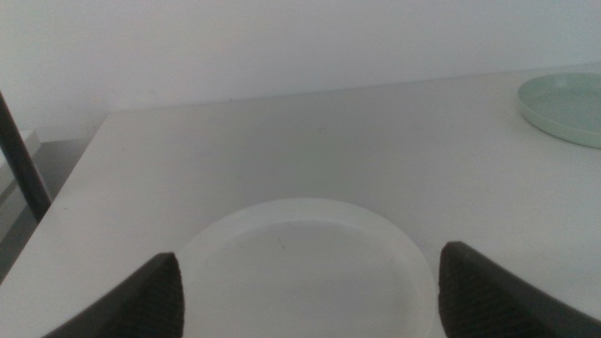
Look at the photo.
How far is the dark upright bar seen at (24, 161) displaced sideways from the gripper fingers?
a: left: 26.3 centimeters b: right: 26.3 centimeters
a: left: 26.3 centimeters

How far sideways must you move the gripper to be aligned with the white bowl seen at (300, 263)?
Left: 0.3 centimeters

Camera-to-white bowl seen at (300, 263) range?
a: 47.9 centimeters b: 32.4 centimeters
b: 32.4 centimeters

